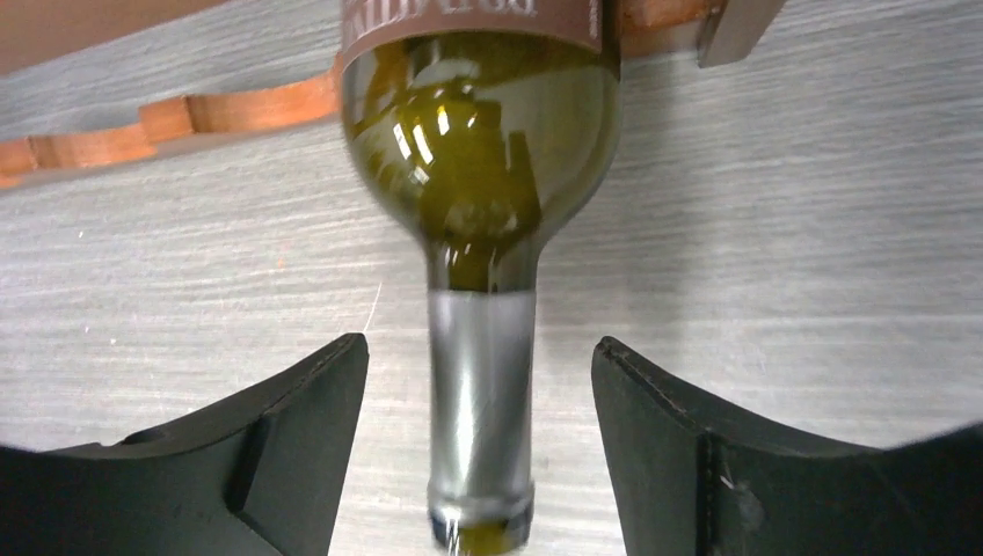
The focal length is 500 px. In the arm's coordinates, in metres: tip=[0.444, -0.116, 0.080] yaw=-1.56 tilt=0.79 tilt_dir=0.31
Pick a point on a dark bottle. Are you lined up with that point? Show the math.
Dark bottle: at (482, 107)
Where the gripper would land if it went straight down: (475, 344)
Offset right in the image ~ 0.012 m
Offset up in the image ~ 0.062 m
Image right, in the arm's axes = (cos(yaw), sin(yaw)) = (cos(-1.56), sin(-1.56)) = (0.011, -1.000)
Image up, in the arm's axes = (-sin(yaw), cos(yaw)) = (1.000, 0.011)
Move = offset right * image right + offset up * image up = 0.012 * (0.011, -1.000) + 0.062 * (1.000, 0.011) = (0.062, -0.011) m
Goal = tip + move = (0.444, -0.116) + (0.062, -0.011) = (0.506, -0.127) m
Distance to move = sqrt(0.062**2 + (-0.011)**2) = 0.063 m
Lined up (within 0.02 m)? 0.063 >= 0.02, so no
